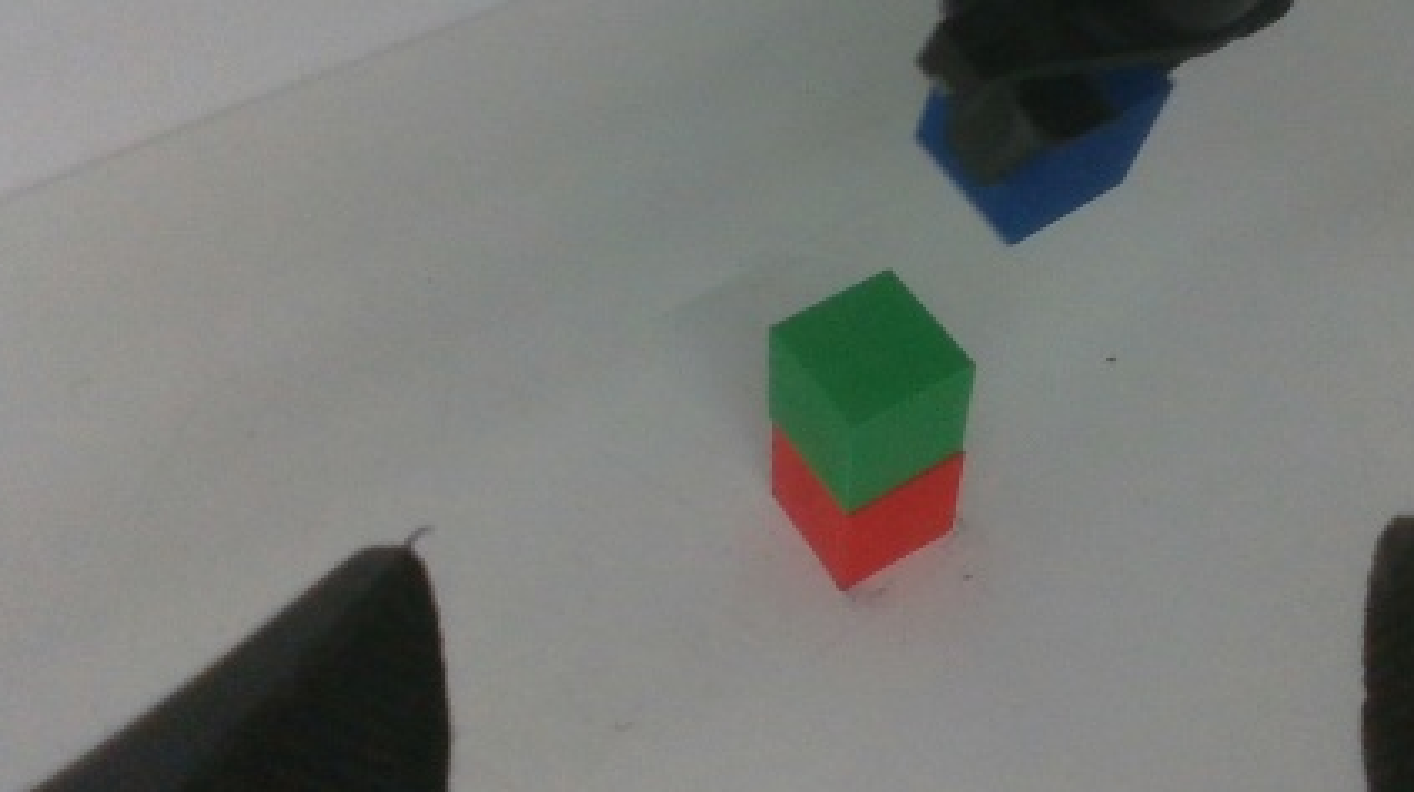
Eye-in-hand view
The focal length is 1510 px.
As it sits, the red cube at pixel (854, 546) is 42 millimetres tall.
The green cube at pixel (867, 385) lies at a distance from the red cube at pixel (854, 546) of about 75 millimetres.
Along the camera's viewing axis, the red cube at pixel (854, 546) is 527 millimetres out.
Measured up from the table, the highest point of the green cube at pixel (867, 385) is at 101 millimetres.
